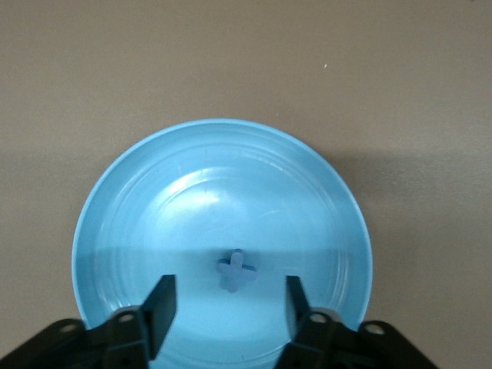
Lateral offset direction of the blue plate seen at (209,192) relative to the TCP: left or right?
Hmm, left.
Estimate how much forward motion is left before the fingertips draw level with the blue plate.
Estimated 2.1 inches.
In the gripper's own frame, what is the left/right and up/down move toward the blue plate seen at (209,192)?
You'd move 0.7 inches to the left and 2.1 inches up.
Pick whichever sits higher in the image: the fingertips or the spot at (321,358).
The fingertips are higher in the image.
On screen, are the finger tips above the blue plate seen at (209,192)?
No.
